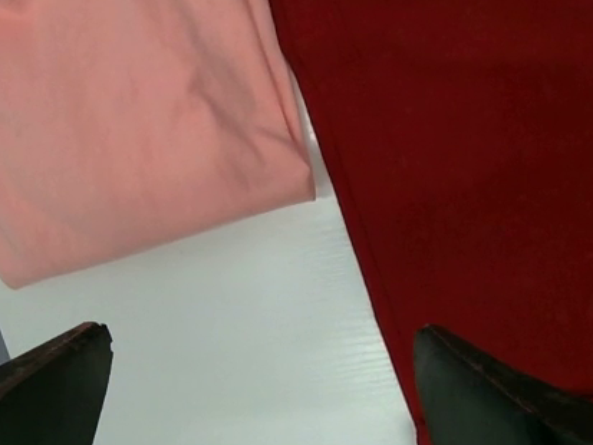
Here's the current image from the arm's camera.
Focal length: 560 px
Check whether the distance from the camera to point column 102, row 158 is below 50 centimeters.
yes

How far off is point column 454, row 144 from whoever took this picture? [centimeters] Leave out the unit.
25.5

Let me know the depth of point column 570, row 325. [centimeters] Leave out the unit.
25.1

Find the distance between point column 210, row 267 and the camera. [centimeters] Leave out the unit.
30.9

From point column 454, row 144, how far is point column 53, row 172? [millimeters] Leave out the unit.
196

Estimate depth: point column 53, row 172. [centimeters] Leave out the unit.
28.4

